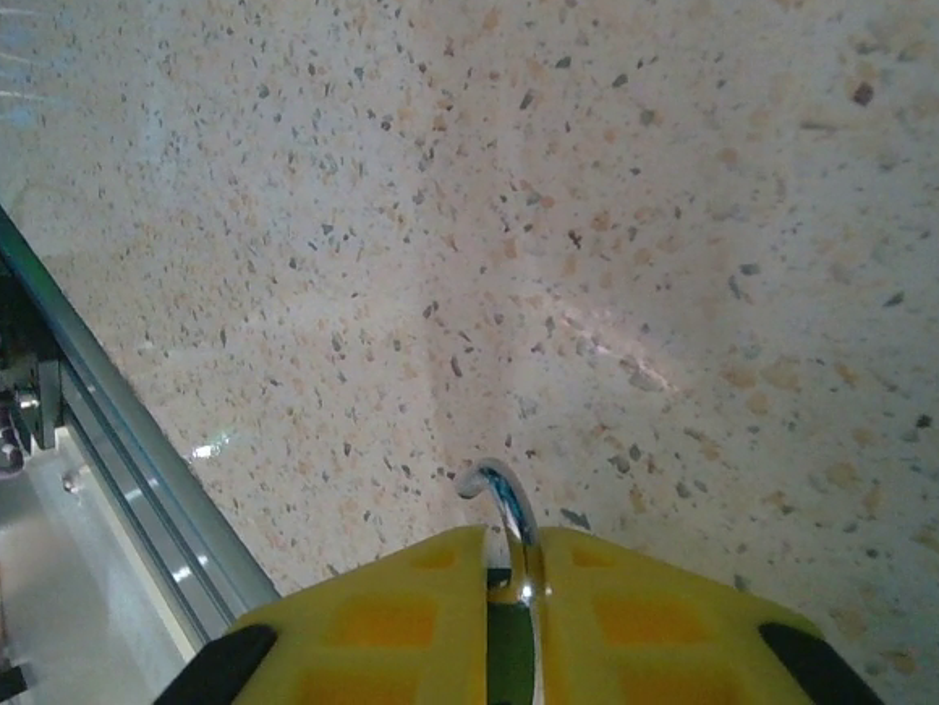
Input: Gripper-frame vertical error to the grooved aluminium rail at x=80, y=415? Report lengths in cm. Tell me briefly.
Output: It's 10.6 cm down.
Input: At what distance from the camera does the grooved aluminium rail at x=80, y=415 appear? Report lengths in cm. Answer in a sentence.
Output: The camera's distance to the grooved aluminium rail at x=80, y=415 comes out to 31.0 cm.
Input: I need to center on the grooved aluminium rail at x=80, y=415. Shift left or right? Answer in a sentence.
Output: To grasp the grooved aluminium rail at x=80, y=415, the jaws have to slide left.
